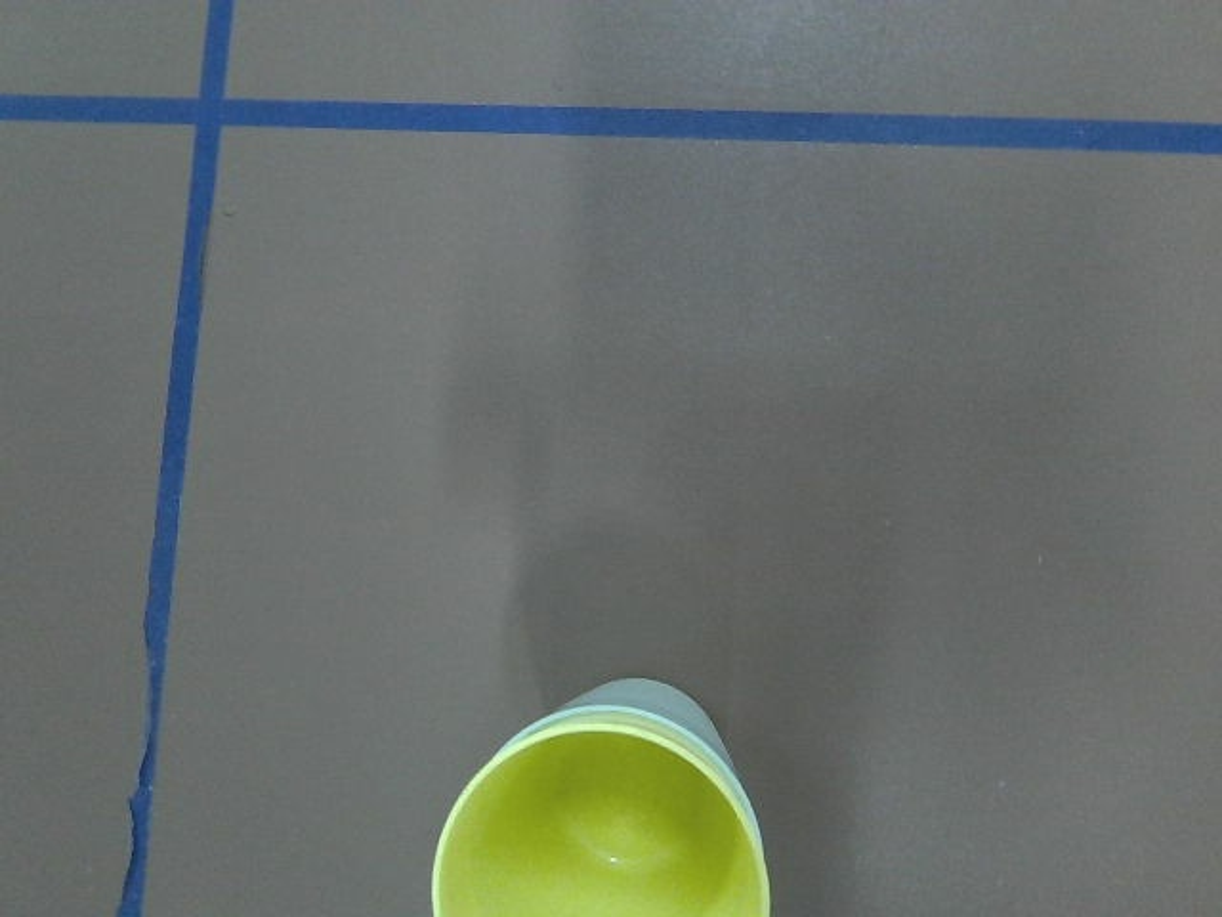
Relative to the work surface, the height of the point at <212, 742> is 0.00 m.
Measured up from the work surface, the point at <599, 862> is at 0.03 m.
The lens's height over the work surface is 0.30 m.
